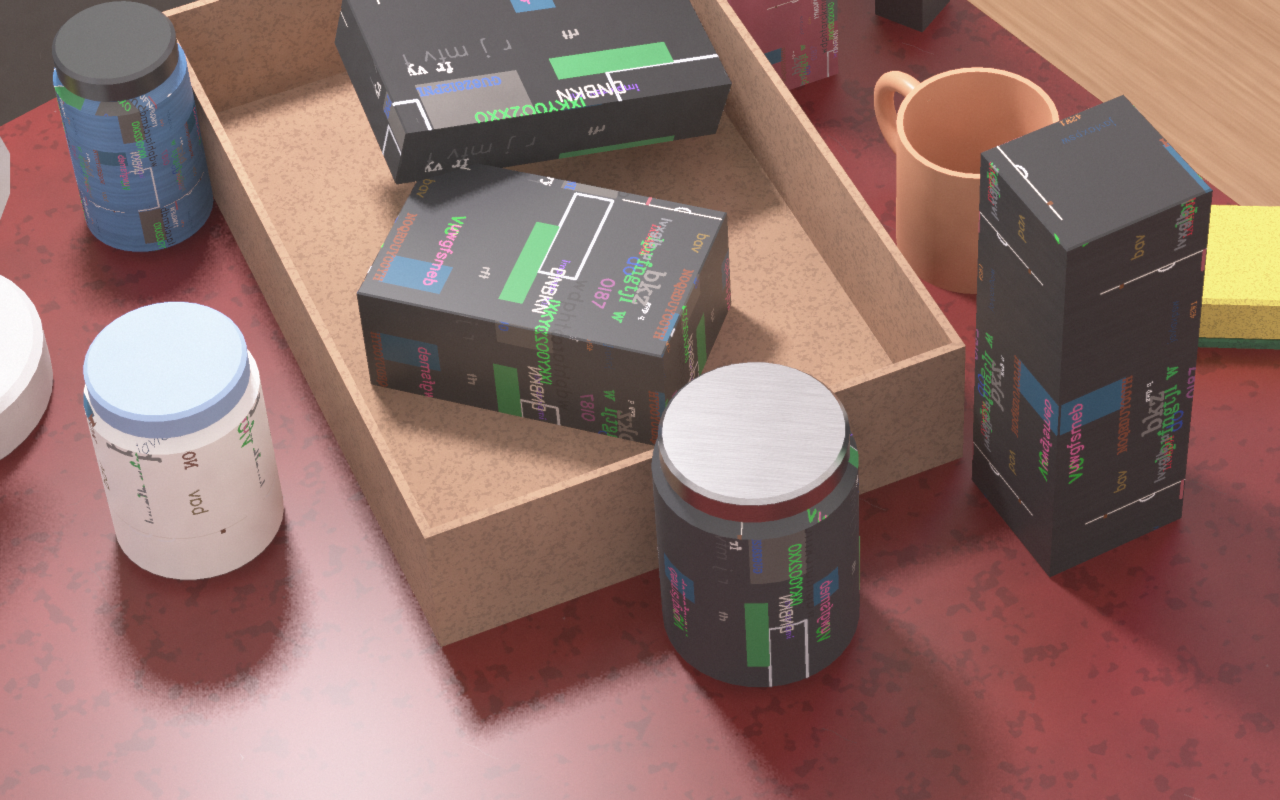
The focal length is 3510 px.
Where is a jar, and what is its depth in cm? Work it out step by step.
Pixel: (131, 126)
Opposite edges: (67, 139), (196, 113)
Apparent size = √((196 - 67)² + (139 - 113)²) = 132 px
True size ≈ 6.3 cm
Depth = focal length × true size / apparent size = 3510 × 6.3 / 132 = 167.5 cm
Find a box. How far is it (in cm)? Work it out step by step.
Pixel: (1087, 331)
Opposite edges: (976, 332), (1198, 339)
Apparent size = √((1198 - 976)² + (339 - 332)²) = 222 px
True size ≈ 9.7 cm
Depth = focal length × true size / apparent size = 3510 × 9.7 / 222 = 153.4 cm
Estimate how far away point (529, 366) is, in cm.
162.5
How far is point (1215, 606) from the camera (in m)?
1.560
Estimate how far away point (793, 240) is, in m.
1.725
